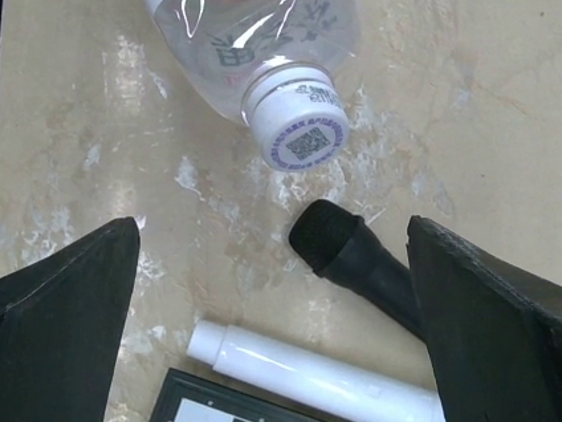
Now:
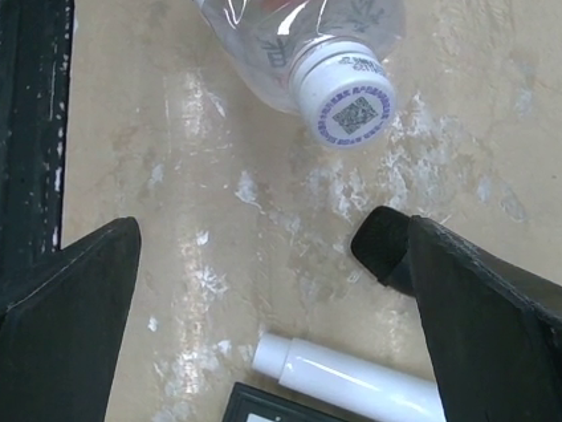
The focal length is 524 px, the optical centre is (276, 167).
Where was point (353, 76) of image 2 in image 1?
[309, 107]
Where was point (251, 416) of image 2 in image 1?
[184, 400]
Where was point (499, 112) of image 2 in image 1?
[437, 110]
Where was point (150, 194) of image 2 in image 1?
[86, 175]
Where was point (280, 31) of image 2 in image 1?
[235, 44]
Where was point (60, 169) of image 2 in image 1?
out of view
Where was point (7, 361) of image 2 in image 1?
on the gripper
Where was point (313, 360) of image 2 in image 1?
[247, 347]
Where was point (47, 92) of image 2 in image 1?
out of view
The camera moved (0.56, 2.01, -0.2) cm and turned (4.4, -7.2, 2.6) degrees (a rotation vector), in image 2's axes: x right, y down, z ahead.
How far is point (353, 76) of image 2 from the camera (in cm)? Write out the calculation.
Same point in image 1: (309, 107)
Lens distortion: small
With the camera's turn undone = (309, 107) rotated by (-4.4, 7.2, -2.6) degrees = (374, 144)
Shift in y = 144 − 76 = 68 px
Pixels from centre = 144 − 167 = -23 px
Depth = (focal length × move down − pixels from centre × move ahead) ÷ shift = (524 × 2.01 − (-23) × (-0.2)) ÷ 68 = (1053.24 − 4.6) ÷ 68 = 1048.64 ÷ 68 = 15.4 cm
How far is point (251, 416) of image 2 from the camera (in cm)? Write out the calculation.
Same point in image 1: (184, 400)
Lens distortion: small
With the camera's turn undone = (184, 400) rotated by (-4.4, 7.2, -2.6) degrees = (260, 449)
Shift in y = 449 − 416 = 33 px
Pixels from centre = 449 − 167 = 282 px
Depth = (focal length × move down − pixels from centre × move ahead) ÷ shift = (524 × 2.01 − 282 × (-0.2)) ÷ 33 = (1053.24 − (-56.4)) ÷ 33 = 1109.64 ÷ 33 = 33.6 cm
